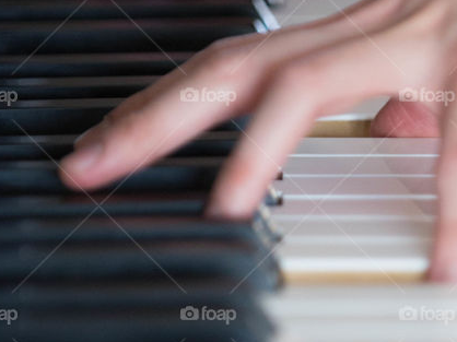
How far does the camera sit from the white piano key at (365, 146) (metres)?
0.584 metres.
